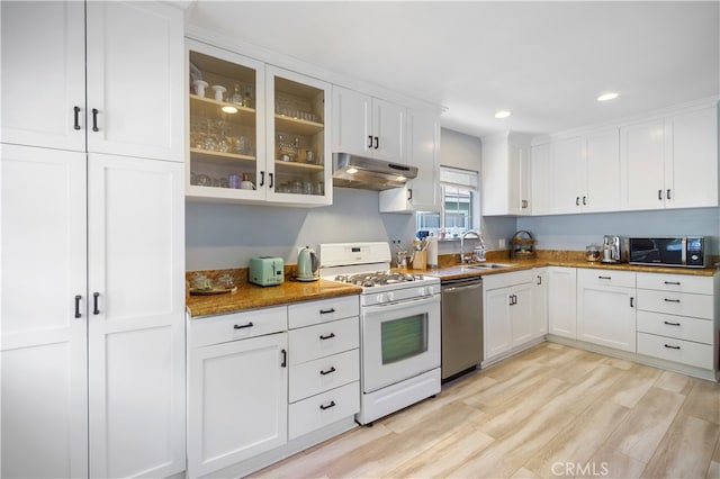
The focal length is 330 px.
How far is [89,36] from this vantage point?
146 centimetres

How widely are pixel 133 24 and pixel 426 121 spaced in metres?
2.25

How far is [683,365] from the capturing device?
9.73 ft

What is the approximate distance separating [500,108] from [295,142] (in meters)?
2.04

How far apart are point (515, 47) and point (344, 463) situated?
2.73 m

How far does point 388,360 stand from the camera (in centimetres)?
232

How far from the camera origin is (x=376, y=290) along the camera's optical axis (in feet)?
7.29

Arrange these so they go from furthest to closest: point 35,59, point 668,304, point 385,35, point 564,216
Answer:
point 564,216, point 668,304, point 385,35, point 35,59

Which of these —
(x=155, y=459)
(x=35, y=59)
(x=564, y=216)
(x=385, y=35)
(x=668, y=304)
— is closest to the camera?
(x=35, y=59)

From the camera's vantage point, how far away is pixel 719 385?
2.76 m

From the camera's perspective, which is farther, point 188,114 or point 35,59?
point 188,114

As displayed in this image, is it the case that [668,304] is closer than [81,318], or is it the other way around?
[81,318]

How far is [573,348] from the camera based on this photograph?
12.1 ft

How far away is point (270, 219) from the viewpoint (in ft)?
8.35

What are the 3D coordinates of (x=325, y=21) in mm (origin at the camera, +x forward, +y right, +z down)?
(1860, -194, -1229)

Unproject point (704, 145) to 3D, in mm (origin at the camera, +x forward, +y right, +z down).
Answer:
(3027, 3167, -863)

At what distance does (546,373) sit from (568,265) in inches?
50.6

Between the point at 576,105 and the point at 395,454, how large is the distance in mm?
3338

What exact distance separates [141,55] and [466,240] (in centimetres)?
352

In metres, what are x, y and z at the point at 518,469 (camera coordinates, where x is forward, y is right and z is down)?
(1.79, 0.86, 1.25)

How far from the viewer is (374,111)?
8.79ft

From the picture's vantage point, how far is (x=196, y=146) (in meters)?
1.97

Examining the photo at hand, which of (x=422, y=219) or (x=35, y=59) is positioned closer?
(x=35, y=59)
